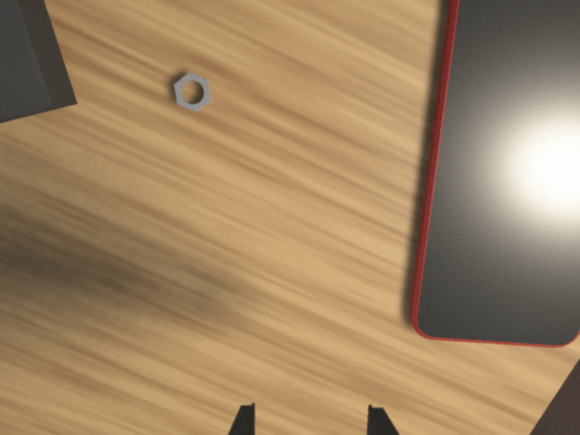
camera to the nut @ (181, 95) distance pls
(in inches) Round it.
Approximately 8 in

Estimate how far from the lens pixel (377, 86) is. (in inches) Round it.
Approximately 8 in

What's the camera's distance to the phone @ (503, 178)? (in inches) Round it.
Approximately 8 in

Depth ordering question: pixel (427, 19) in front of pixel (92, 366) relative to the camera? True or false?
True

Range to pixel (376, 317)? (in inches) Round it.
Approximately 9 in

